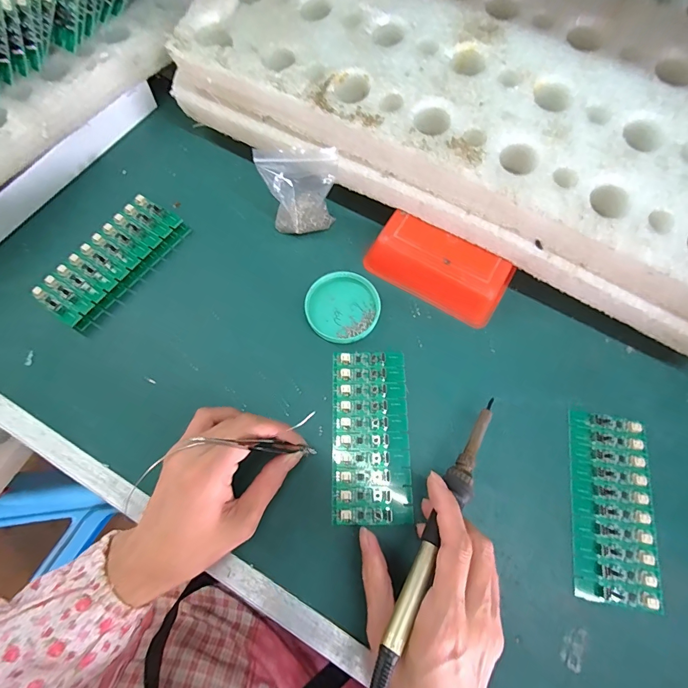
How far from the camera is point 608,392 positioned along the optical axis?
13.15 inches

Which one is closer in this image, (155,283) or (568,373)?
(568,373)

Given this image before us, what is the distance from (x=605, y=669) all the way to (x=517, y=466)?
0.459 feet

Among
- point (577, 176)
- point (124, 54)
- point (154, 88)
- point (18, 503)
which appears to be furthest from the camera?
point (18, 503)

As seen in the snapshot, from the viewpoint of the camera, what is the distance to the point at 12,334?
34.7 centimetres

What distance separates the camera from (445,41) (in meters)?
0.308

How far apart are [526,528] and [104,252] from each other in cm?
43.9

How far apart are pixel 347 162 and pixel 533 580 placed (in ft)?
1.189

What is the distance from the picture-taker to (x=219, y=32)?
0.342 m

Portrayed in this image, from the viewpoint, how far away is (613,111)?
28.4 cm

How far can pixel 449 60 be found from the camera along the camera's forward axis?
0.305 metres

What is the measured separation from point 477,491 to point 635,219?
0.232 metres

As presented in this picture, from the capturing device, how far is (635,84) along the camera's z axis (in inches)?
11.28

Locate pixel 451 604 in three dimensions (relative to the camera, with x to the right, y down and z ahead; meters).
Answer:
(0.062, 0.150, 0.221)

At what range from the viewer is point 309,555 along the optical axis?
11.36 inches

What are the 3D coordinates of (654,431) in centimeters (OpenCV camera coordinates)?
(26.1, 7.4, 32.1)

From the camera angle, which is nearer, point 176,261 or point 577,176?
point 577,176

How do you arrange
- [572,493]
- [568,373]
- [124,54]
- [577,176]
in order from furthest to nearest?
[124,54] → [568,373] → [572,493] → [577,176]

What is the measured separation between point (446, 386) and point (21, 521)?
72.3 centimetres

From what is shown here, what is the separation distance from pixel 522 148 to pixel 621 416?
0.770ft

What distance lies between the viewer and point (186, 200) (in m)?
0.401

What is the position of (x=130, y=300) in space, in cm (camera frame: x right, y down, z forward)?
(-20.4, -4.2, 36.7)

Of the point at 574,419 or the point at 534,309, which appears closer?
the point at 574,419
